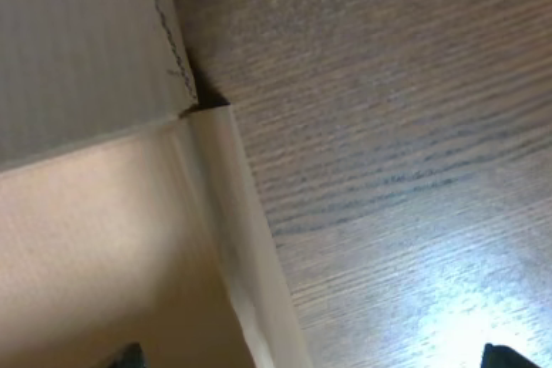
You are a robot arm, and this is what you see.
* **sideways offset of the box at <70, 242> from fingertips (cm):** left 10.3
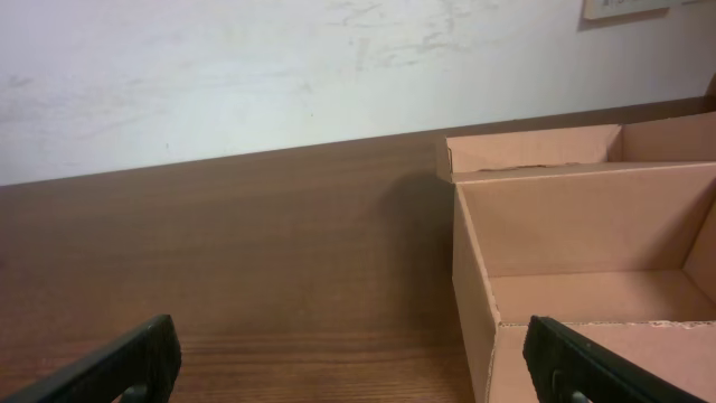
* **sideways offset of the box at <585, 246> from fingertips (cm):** right 18.9
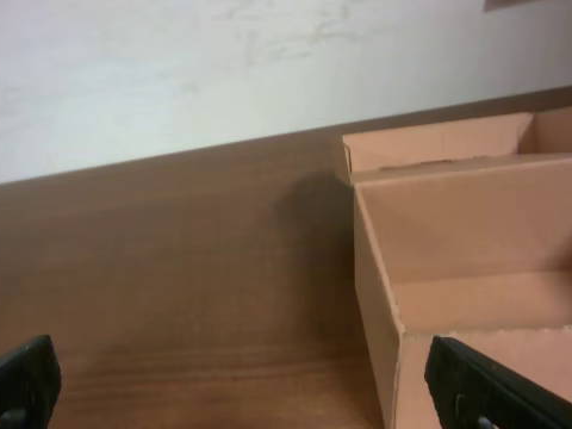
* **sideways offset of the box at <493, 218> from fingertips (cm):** right 18.3
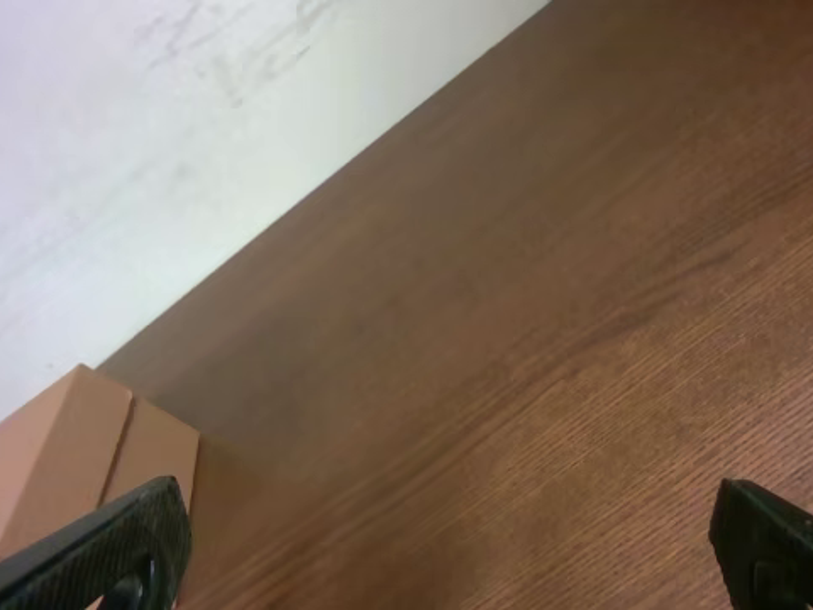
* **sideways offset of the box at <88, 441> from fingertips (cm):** left 22.0
